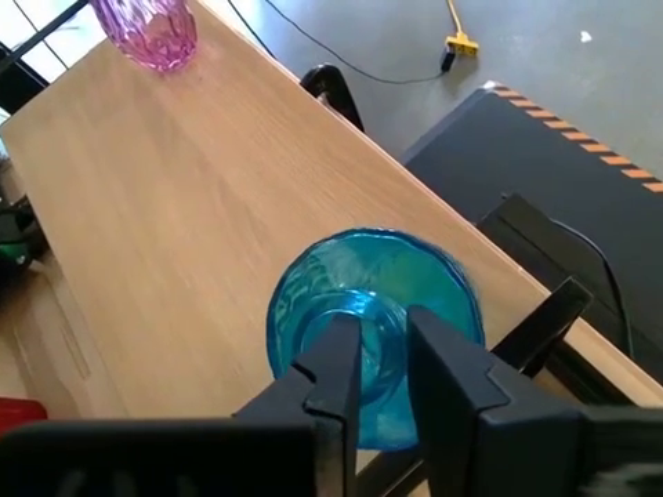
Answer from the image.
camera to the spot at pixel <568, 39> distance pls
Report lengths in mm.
Depth: 1411 millimetres.

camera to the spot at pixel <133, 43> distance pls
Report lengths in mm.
Depth: 308 millimetres.

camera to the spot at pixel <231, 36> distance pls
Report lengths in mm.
Depth: 337 millimetres.

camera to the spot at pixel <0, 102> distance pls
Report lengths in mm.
Depth: 774 millimetres.

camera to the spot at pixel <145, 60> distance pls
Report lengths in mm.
Depth: 324 millimetres.

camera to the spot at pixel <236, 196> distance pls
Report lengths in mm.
Depth: 275 millimetres.

